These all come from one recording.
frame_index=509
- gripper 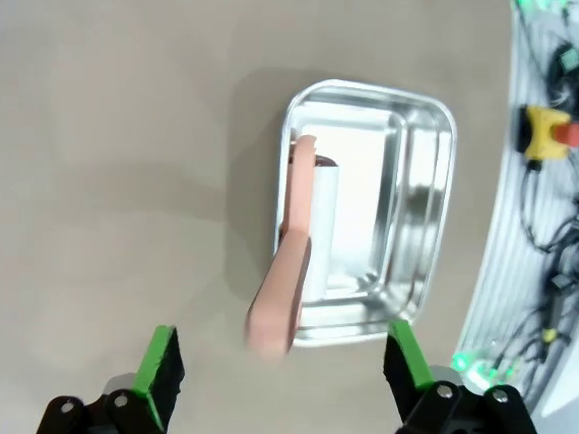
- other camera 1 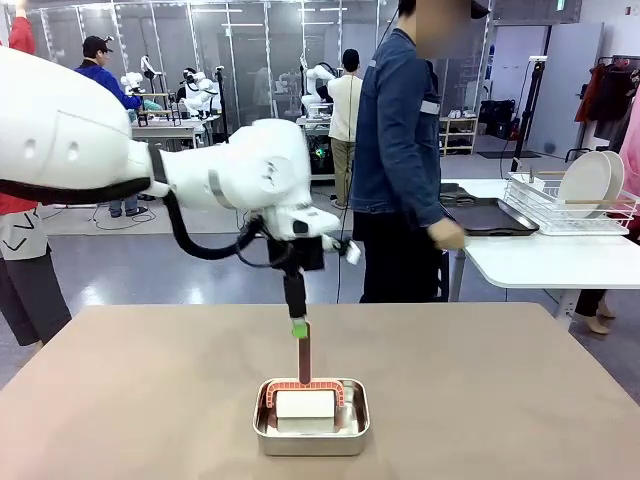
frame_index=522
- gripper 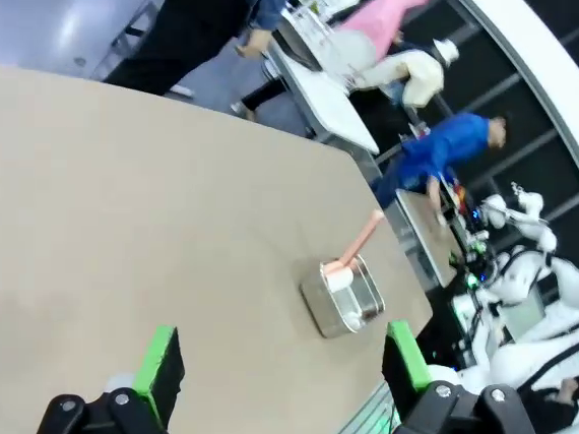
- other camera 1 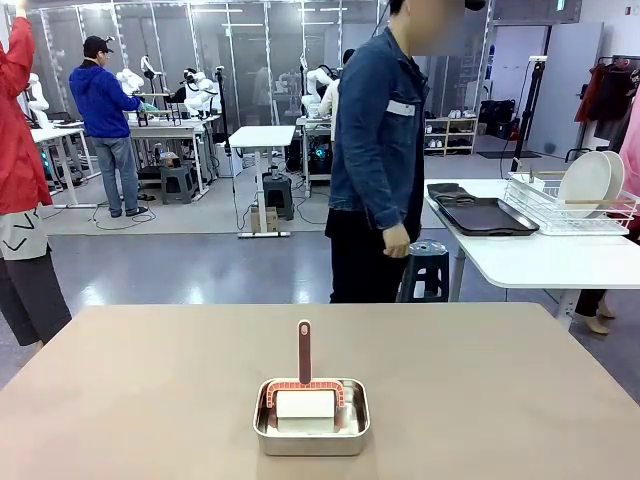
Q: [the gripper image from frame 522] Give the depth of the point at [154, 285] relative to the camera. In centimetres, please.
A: 39 cm
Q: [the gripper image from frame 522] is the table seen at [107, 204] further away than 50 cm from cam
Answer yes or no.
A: no
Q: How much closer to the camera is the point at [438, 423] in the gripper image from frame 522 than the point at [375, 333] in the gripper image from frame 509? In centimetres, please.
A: 19 cm
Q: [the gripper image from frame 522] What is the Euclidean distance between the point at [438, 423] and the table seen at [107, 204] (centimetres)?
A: 40 cm
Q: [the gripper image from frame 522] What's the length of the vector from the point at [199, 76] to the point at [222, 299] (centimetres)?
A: 246 cm
